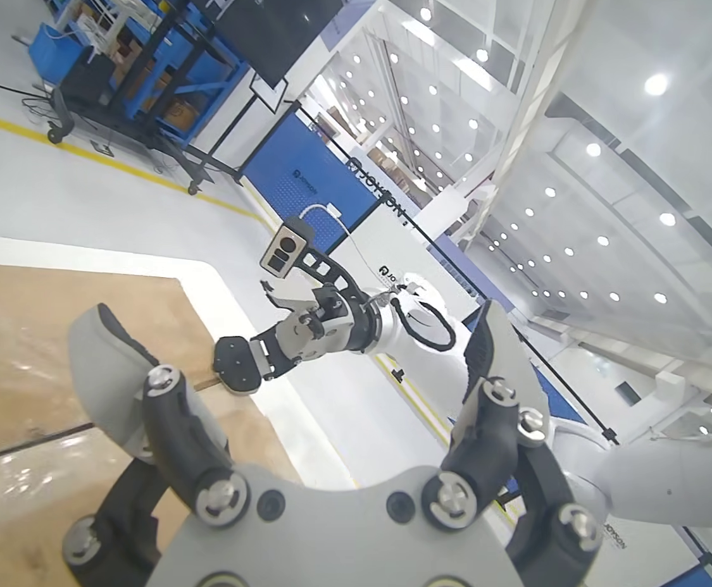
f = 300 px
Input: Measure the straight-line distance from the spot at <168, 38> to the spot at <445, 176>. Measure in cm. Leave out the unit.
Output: 477.4
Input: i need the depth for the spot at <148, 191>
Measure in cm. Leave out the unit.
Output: 185.5
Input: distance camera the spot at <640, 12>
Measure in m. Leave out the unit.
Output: 2.498
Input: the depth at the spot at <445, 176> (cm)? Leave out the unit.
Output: 562.4
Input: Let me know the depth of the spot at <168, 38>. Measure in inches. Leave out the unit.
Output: 72.8
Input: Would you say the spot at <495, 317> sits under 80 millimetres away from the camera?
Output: No
